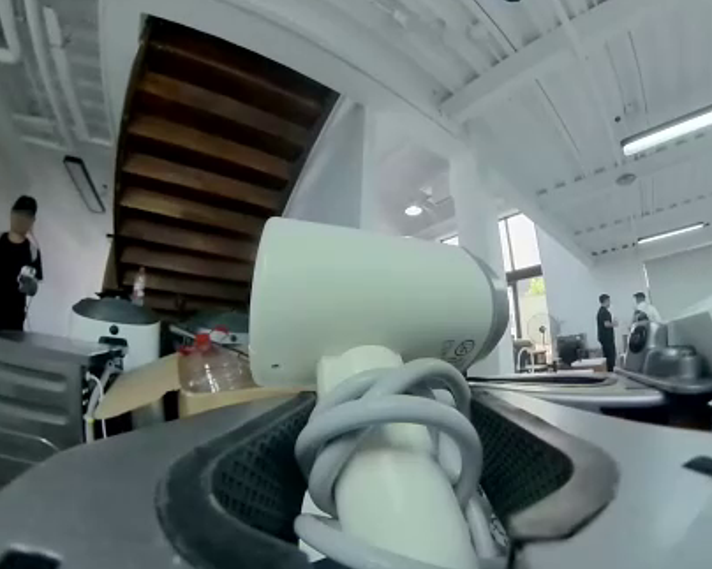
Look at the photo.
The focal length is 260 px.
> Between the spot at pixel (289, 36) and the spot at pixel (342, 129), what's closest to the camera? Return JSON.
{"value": "spot at pixel (289, 36)"}
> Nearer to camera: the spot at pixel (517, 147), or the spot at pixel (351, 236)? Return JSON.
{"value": "spot at pixel (351, 236)"}
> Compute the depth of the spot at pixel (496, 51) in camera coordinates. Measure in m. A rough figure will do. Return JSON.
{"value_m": 1.2}
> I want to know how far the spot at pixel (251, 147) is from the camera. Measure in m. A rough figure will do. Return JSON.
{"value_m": 1.7}
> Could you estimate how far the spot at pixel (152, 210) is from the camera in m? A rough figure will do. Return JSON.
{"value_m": 1.7}
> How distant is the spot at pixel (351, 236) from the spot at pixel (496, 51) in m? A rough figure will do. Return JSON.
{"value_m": 1.9}
